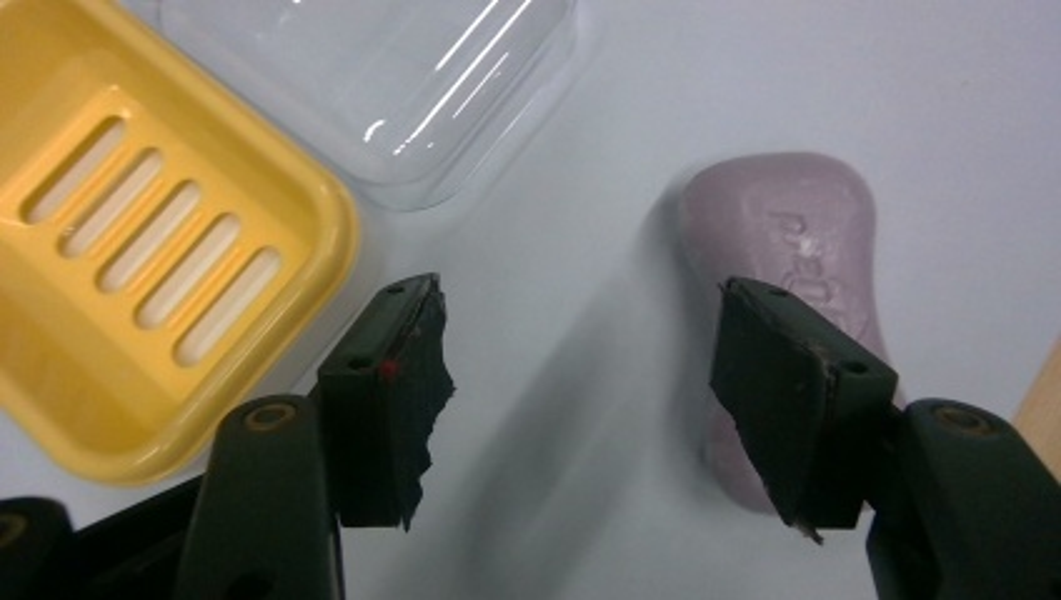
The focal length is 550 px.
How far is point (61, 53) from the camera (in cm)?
16.3
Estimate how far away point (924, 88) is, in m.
0.171
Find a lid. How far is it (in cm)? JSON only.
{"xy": [379, 76], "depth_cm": 18.0}
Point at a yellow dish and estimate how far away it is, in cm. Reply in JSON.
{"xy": [136, 251], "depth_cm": 16.3}
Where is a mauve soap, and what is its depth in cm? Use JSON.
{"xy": [781, 238], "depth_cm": 13.1}
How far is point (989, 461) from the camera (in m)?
0.059
